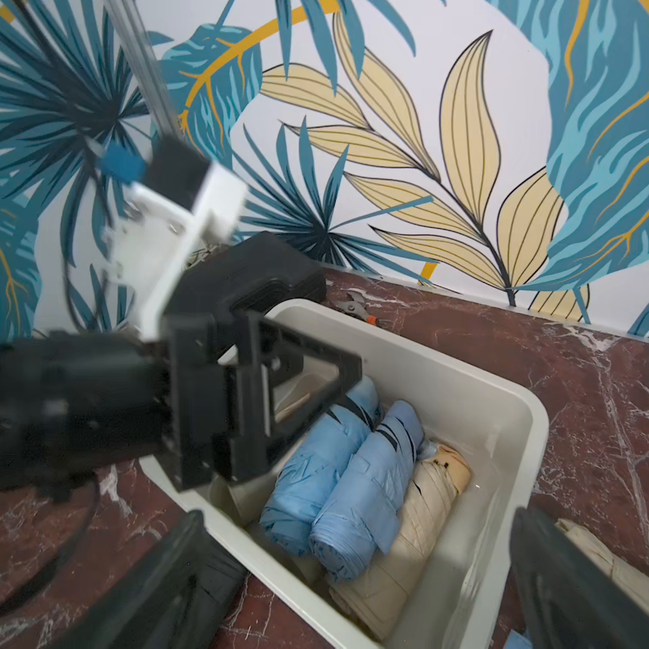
fingertips to the storage box located at column 479, row 413 along approach axis = 21.2 centimetres
the storage box located at column 479, row 413 side-to-side offset = 11.1 centimetres to the right
